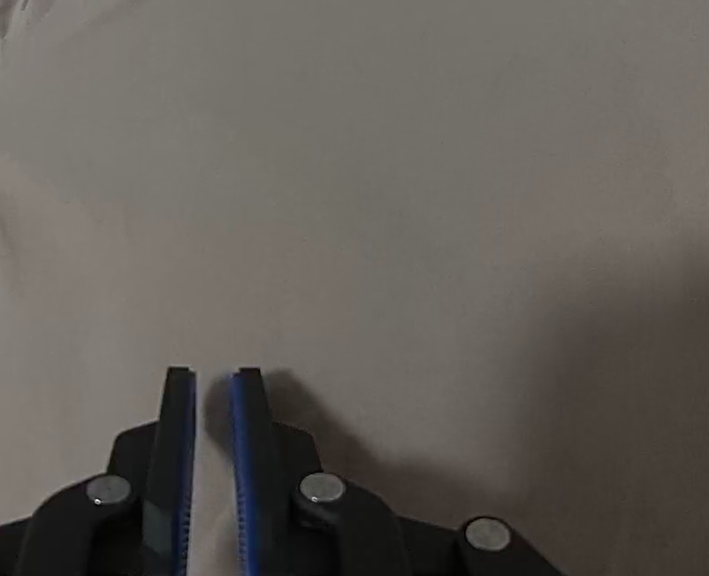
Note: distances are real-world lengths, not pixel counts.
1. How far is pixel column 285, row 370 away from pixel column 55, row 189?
12.3 centimeters
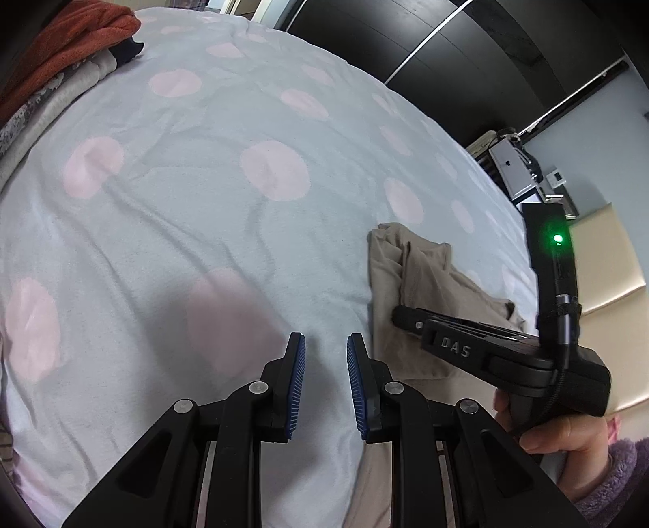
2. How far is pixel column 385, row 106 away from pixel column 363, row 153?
20.9 centimeters
